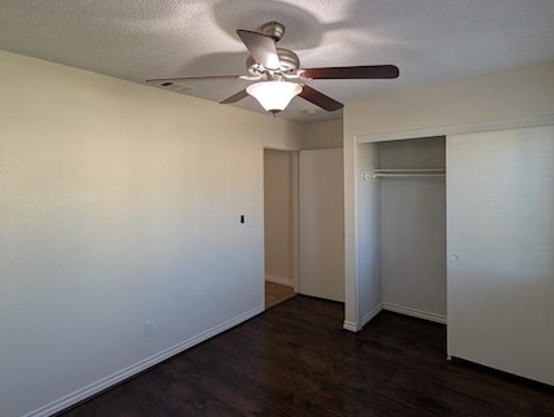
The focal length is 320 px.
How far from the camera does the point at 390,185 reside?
3878mm

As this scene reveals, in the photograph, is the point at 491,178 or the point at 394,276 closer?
the point at 491,178

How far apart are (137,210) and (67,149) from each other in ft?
2.34

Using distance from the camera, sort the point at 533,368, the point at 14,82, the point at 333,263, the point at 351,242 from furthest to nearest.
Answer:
the point at 333,263, the point at 351,242, the point at 533,368, the point at 14,82

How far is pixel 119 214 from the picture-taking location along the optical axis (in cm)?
271

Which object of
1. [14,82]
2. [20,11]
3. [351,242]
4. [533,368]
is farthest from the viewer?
[351,242]

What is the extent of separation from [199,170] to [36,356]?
6.28ft

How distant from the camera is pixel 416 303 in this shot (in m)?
3.84

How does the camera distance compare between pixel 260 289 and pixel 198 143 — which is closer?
pixel 198 143

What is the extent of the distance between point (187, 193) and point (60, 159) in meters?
1.11

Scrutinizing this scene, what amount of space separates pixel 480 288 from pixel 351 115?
1.99 meters

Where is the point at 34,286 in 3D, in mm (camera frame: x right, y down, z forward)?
(-1655, 527, 2287)

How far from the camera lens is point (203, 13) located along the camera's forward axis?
1626mm

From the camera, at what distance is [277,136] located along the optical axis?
4.17 m

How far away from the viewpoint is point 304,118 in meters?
4.26

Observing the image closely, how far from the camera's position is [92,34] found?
1.86 meters

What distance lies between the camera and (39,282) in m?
2.31

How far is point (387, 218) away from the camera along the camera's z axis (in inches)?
155

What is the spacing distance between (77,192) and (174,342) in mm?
1632

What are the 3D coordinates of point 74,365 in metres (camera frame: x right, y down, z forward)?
(-1.50, 1.16, 2.51)

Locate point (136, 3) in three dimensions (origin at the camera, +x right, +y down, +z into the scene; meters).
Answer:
(-0.69, -1.01, 1.54)

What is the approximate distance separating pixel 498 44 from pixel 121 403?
3.61m
